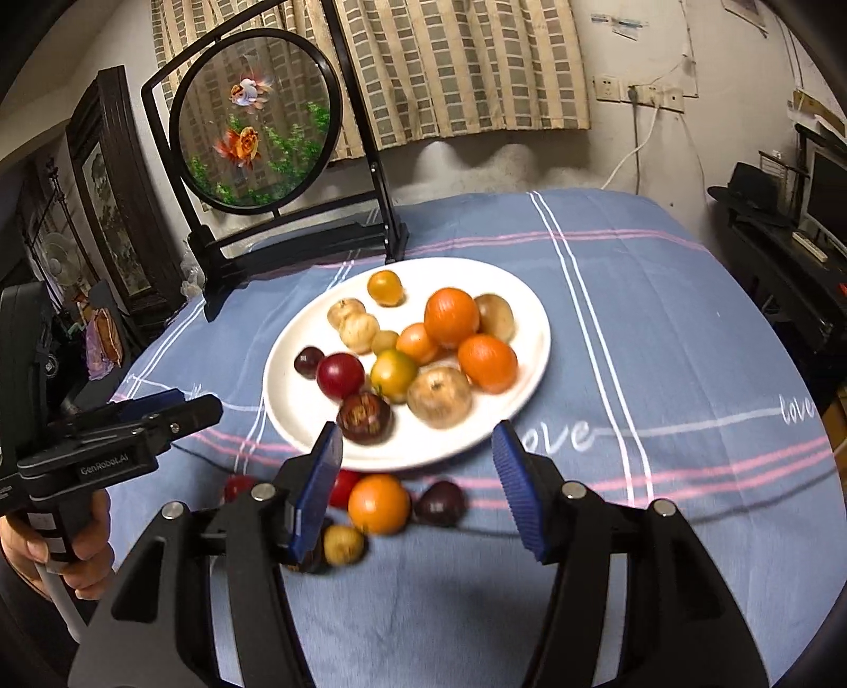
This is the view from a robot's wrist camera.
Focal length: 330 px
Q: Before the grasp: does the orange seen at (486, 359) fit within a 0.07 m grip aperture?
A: yes
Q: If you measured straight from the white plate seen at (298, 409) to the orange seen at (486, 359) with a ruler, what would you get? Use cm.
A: 16.0 cm
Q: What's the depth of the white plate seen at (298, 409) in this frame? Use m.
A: 0.259 m
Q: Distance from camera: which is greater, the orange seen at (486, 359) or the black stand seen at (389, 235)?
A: the black stand
